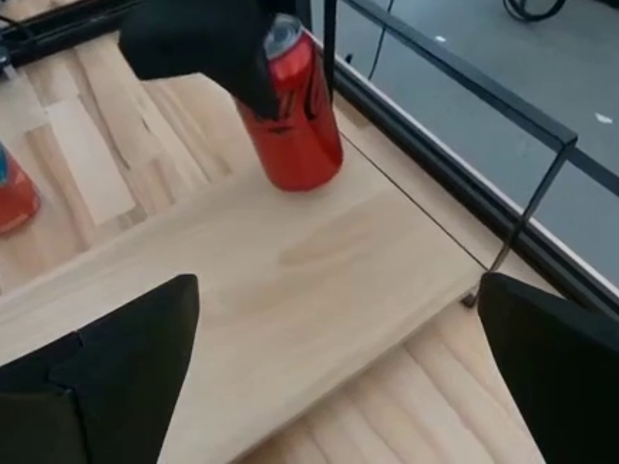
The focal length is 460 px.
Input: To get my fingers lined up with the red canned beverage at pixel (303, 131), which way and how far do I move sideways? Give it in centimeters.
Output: Left: 0.9 cm.
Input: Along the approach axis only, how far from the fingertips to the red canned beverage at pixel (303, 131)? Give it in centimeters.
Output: Approximately 22.6 cm.
